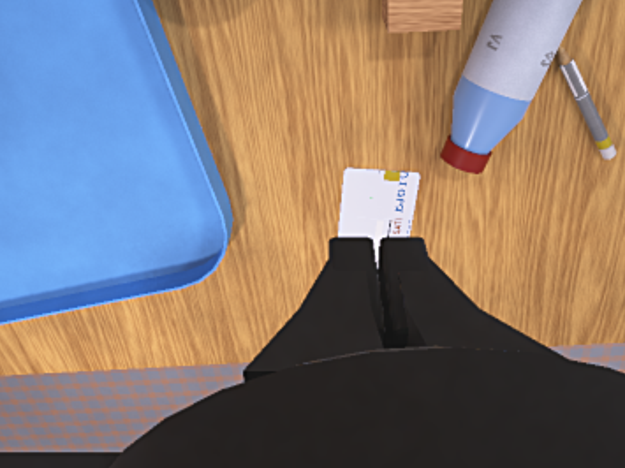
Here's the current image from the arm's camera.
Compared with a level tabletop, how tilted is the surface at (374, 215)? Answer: 0 degrees
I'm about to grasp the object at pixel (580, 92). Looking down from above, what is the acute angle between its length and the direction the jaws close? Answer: 55 degrees
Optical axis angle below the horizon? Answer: 58 degrees
